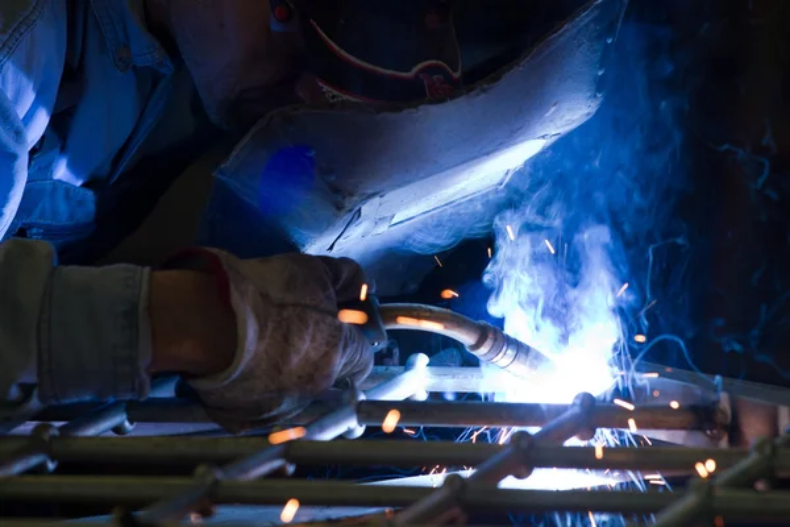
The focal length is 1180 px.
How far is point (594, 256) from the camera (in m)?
1.05
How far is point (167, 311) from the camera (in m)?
0.76
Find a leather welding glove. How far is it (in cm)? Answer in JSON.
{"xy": [282, 333], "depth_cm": 77.2}
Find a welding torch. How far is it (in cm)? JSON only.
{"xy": [445, 326], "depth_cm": 89.1}
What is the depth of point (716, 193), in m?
0.95
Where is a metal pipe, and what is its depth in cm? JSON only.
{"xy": [449, 415], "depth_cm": 81.2}
